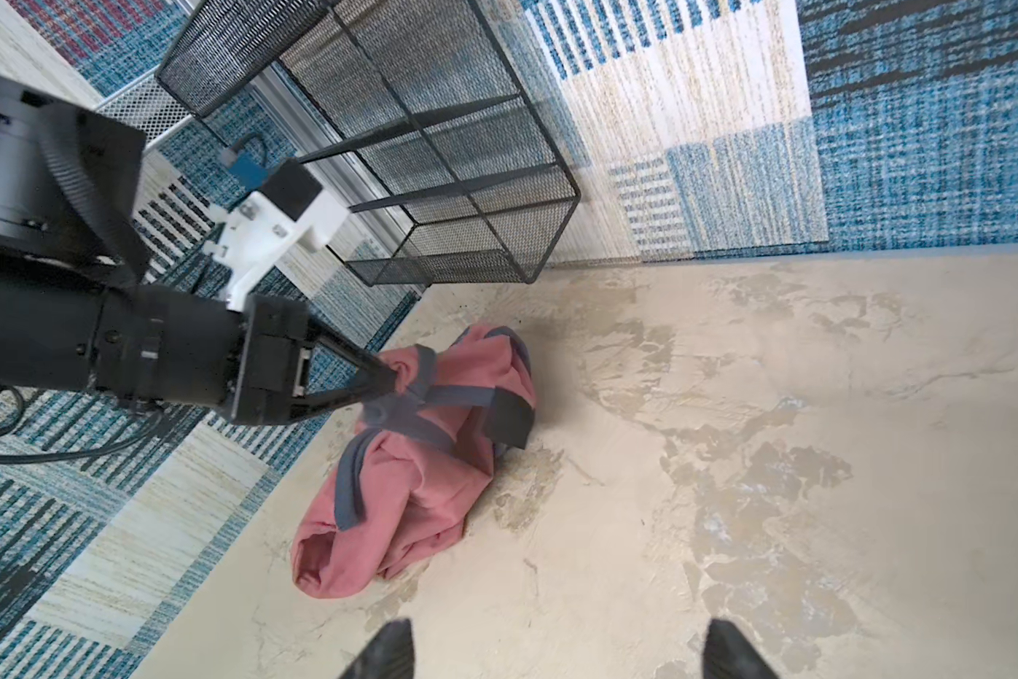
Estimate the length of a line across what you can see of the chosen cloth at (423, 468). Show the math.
Actual size: about 11.8 cm
Edge pixels: (354, 435), (480, 495)
Size in the image = sqrt((480 - 354)^2 + (495 - 435)^2) = 140 px
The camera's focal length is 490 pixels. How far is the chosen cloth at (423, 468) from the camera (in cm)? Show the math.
Depth = focal length * actual size / size in the image = 490 * 11.8 / 140 = 41.3 cm
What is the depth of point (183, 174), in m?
0.62
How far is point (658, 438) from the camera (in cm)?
39.6
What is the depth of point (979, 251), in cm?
35.8
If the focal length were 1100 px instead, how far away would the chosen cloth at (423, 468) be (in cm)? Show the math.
Depth = focal length * actual size / size in the image = 1100 * 11.8 / 140 = 92.7 cm
